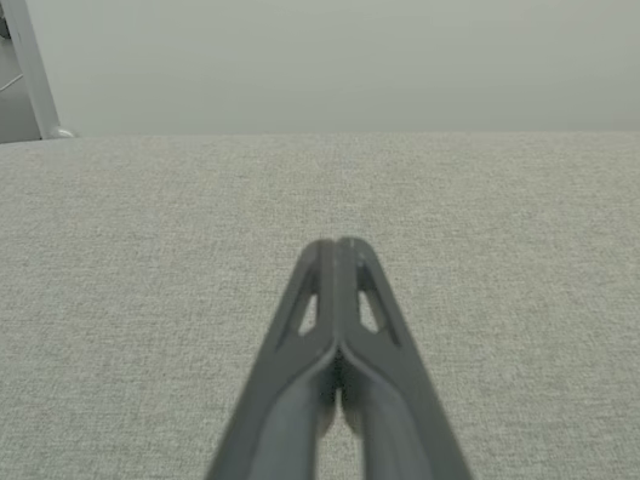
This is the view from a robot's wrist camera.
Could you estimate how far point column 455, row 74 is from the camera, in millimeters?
Around 656 millimeters.
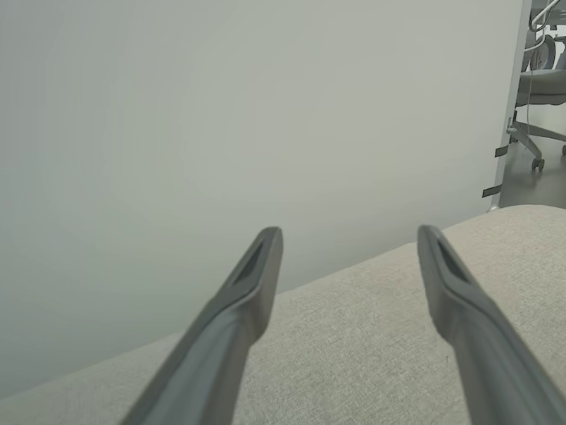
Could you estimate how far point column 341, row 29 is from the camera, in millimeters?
Around 483 millimeters.
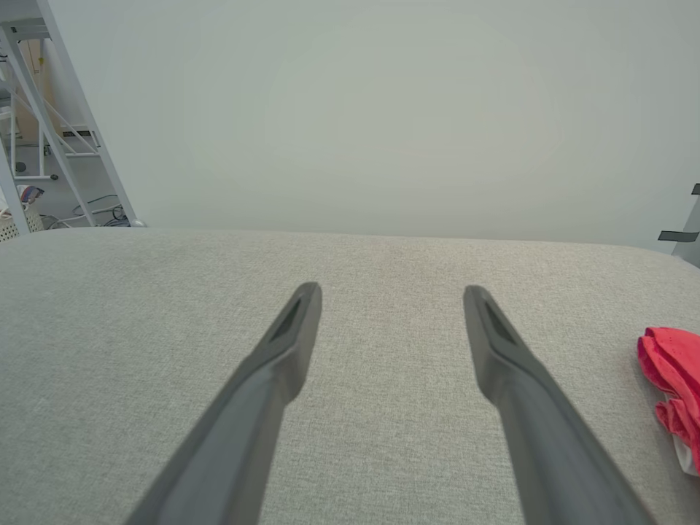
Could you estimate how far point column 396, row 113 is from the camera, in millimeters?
Around 606 millimeters.
